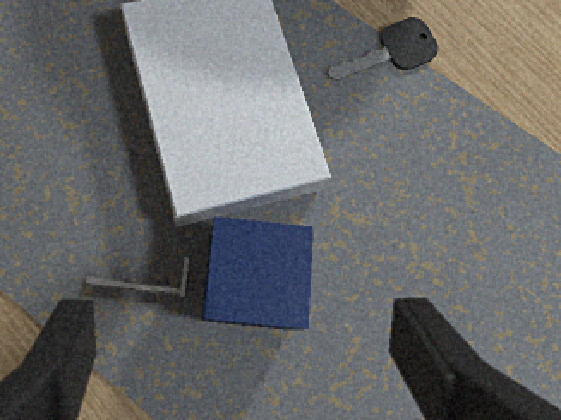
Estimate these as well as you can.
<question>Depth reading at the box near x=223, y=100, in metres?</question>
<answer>about 0.257 meters</answer>
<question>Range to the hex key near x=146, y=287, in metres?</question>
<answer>about 0.256 meters</answer>
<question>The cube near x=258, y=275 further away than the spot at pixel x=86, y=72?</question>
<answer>no</answer>
